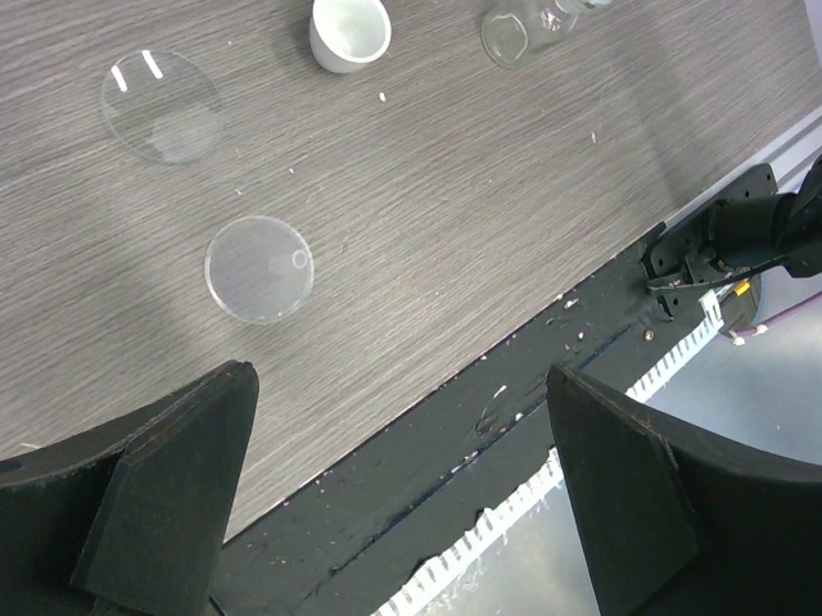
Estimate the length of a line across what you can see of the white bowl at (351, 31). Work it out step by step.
Physical span ≈ 4.7 cm
Edge pixels: (308, 37), (391, 37)
Span in pixels = 391 − 308 = 83 px
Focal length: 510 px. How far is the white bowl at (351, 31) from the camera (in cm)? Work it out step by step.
Depth = focal length × physical span / span in pixels = 510 × 4.7 / 83 = 28.9 cm
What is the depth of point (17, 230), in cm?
24.8
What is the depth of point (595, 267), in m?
0.416
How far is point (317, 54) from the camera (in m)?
0.293
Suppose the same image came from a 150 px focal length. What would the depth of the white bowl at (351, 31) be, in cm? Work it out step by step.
Depth = focal length × physical span / span in pixels = 150 × 4.7 / 83 = 8.5 cm
